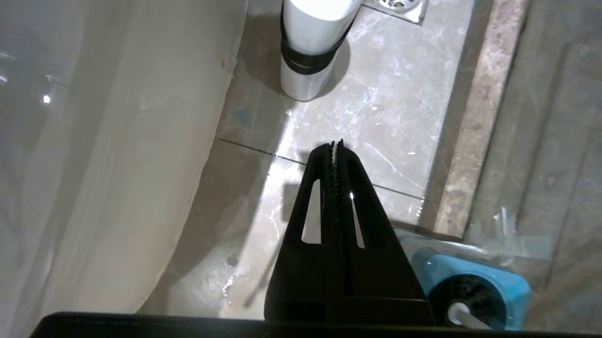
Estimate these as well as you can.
So how far is the spot seen at (463, 312) from the white cylinder seen at (308, 51)? ~264 mm
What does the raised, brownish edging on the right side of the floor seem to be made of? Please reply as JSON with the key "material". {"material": "stone"}
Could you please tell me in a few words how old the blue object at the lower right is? Can't tell from the photo.
Which is nearer in depth, the spot at pixel (144, 306) or the spot at pixel (314, 25)? The spot at pixel (314, 25)
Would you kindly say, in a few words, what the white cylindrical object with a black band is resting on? The tiled floor.
